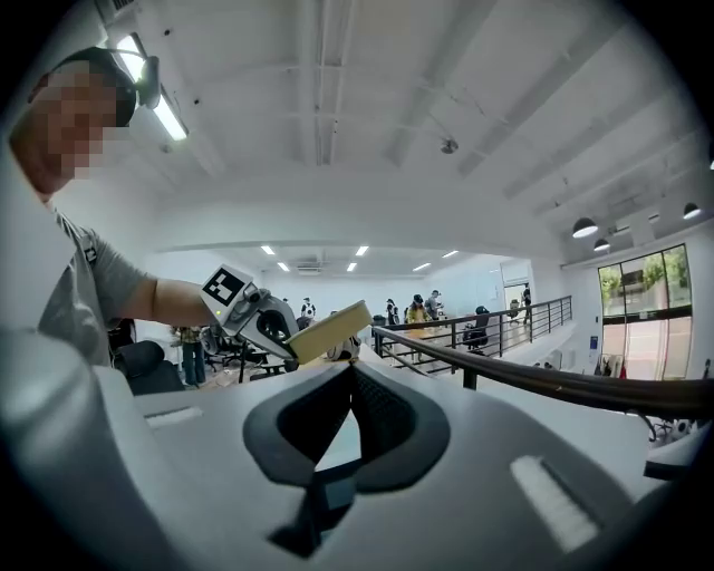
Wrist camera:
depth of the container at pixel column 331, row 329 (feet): 1
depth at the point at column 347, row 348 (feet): 5
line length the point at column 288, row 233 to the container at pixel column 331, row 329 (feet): 7
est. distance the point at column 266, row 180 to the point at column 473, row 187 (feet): 13
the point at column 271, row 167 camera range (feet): 8
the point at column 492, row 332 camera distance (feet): 9
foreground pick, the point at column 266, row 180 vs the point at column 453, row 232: point at column 266, row 180
